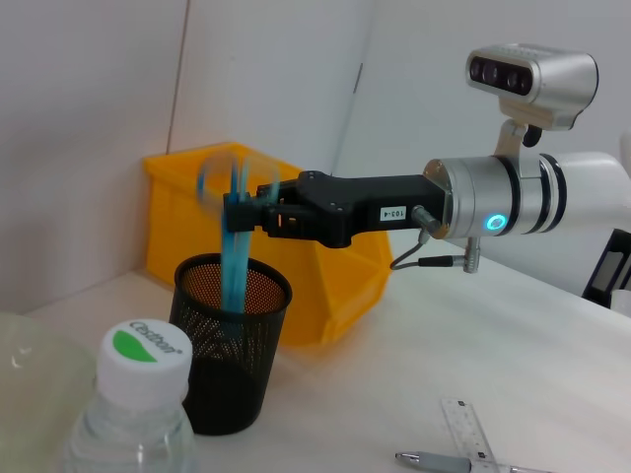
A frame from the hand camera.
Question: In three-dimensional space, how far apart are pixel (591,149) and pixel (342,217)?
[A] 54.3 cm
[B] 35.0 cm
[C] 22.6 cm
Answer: A

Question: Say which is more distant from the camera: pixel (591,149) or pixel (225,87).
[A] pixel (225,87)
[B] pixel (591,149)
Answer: B

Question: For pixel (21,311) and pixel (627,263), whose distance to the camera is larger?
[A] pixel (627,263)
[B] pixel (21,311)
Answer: A

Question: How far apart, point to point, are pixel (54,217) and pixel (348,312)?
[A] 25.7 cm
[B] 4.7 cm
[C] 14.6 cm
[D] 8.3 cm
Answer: A

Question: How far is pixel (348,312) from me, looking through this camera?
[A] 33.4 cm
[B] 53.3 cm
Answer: B

